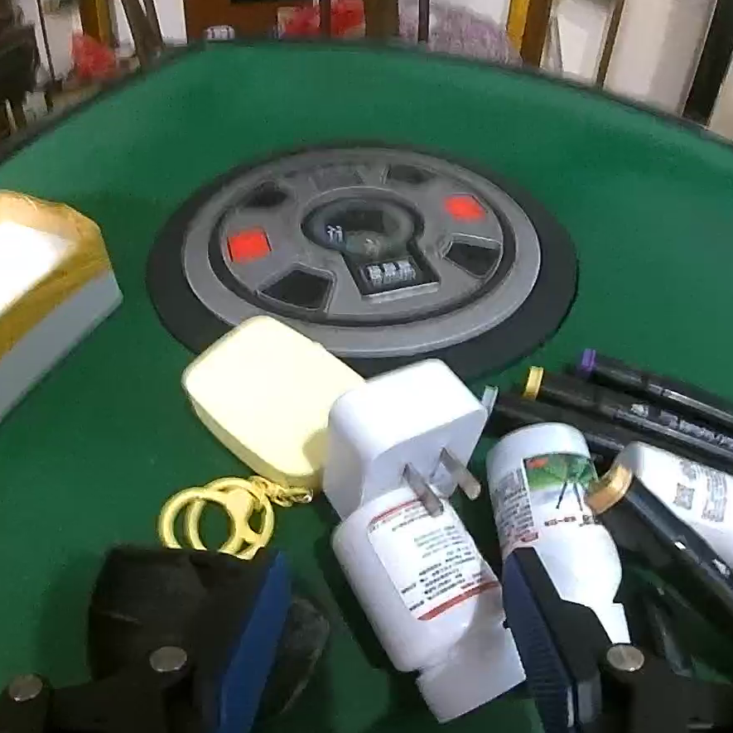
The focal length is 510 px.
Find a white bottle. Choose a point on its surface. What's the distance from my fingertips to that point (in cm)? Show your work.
Where the fingertips would meet: pixel (400, 565), depth ≈ 12.9 cm
White bottle: pixel (420, 577), depth ≈ 12.3 cm
Forward = object depth − fingertip depth = 12.3 − 12.9 = -0.6 cm
Right of the fingertips ≈ 0.5 cm
Down from the fingertips ≈ 0.2 cm
Distance = √(forward² + right² + down²) = √((-0.6)² + 0.5² + 0.2²) = 0.8 cm
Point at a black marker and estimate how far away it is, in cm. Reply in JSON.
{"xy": [687, 398], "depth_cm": 18.6}
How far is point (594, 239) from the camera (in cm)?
27.6
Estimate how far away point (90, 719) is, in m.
0.058
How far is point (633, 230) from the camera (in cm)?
28.8
